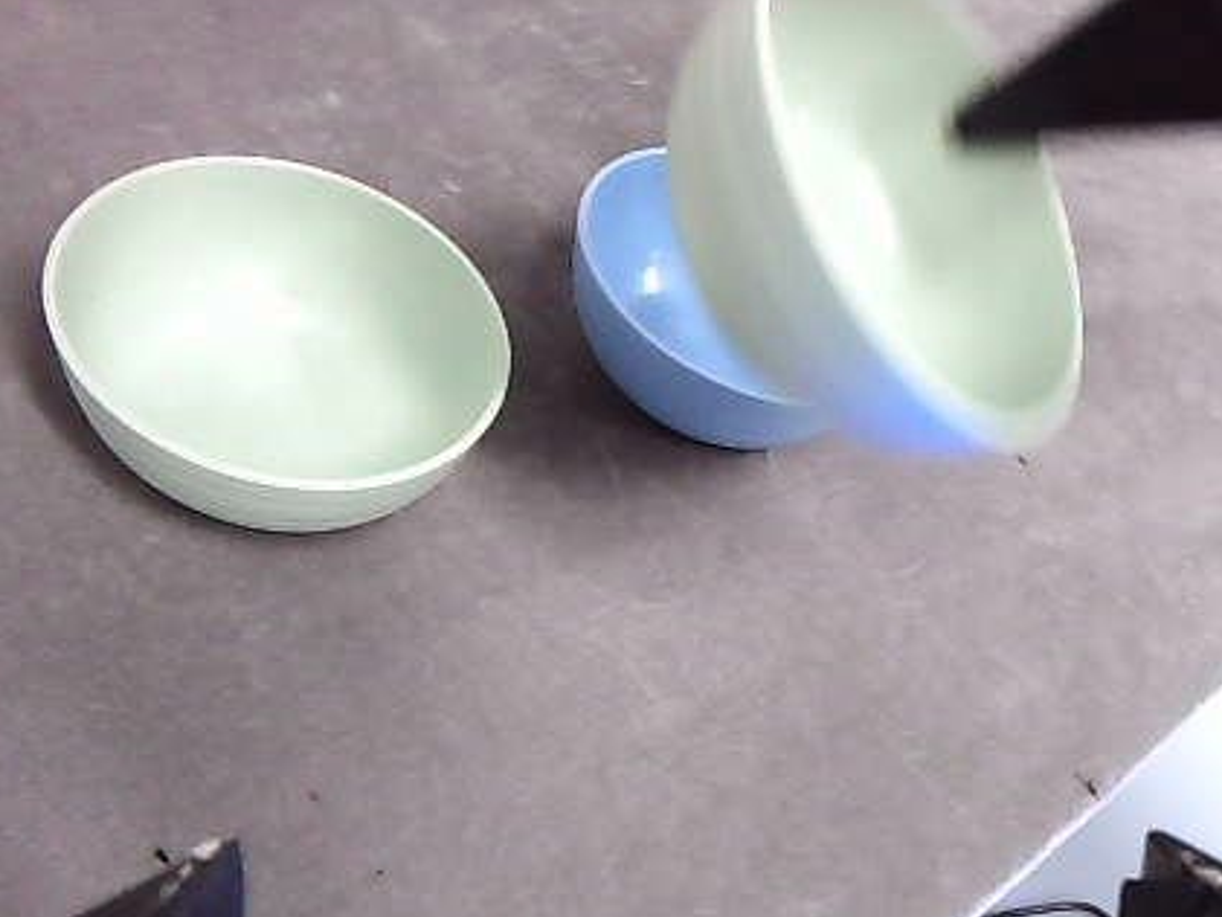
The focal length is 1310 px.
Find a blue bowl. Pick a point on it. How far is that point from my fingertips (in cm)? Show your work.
Where the fingertips would meet: at (690, 883), depth ≈ 13.3 cm
Blue bowl: at (666, 384), depth ≈ 47.1 cm
Ahead = object depth - fingertip depth = 47.1 - 13.3 = 33.8 cm
Right of the fingertips ≈ -0.9 cm
Down from the fingertips ≈ -11.0 cm
Total distance = sqrt(ahead^2 + right^2 + down^2) = sqrt(33.8^2 + (-0.9)^2 + (-11.0)^2) = 35.6 cm
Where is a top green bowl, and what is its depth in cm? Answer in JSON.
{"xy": [886, 265], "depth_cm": 43.4}
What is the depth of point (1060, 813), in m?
0.482
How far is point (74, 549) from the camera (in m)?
0.397
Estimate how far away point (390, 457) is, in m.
0.440
